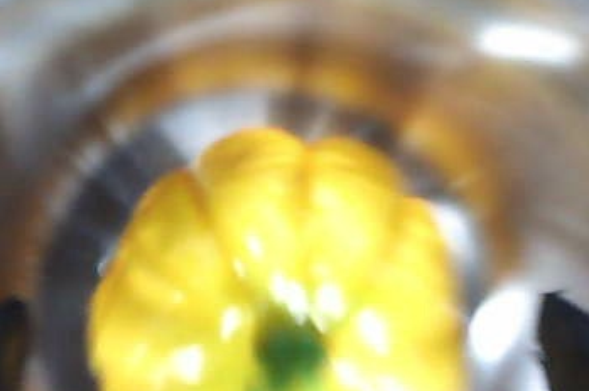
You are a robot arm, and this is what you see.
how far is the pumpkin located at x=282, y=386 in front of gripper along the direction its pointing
1.2 cm

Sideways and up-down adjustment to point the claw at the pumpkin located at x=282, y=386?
0.1 cm to the left, 2.3 cm down

